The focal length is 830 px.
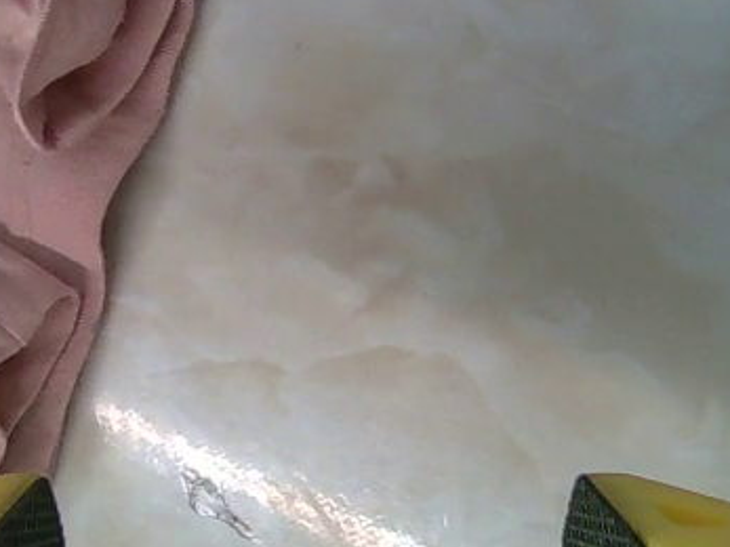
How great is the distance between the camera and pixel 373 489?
15.1 cm

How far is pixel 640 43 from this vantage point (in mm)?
129

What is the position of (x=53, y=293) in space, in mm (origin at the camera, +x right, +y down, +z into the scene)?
(-62, 4, 161)

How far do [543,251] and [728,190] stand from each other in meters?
0.029

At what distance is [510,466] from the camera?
0.144 m

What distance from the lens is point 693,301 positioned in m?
0.133

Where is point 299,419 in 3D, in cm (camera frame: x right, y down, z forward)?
(-1.2, 2.6, 15.3)

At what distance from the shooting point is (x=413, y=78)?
139mm

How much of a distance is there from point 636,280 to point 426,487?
0.165ft

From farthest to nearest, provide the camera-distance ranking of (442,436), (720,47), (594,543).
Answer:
(442,436) → (720,47) → (594,543)

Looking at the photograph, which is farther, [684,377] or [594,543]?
[684,377]

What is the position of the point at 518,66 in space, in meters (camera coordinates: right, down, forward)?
(0.025, -0.034, 0.134)

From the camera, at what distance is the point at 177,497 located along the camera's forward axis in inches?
6.35

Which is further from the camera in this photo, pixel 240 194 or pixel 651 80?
pixel 240 194

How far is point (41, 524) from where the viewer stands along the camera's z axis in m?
0.089

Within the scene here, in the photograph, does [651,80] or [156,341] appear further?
[156,341]

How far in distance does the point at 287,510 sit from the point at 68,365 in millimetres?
51

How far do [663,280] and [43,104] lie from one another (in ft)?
0.373

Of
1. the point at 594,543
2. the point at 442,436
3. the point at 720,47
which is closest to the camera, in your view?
the point at 594,543

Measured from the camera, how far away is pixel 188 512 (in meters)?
0.161

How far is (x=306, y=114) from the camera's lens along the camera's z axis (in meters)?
0.145

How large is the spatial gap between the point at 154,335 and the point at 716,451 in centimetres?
9.9
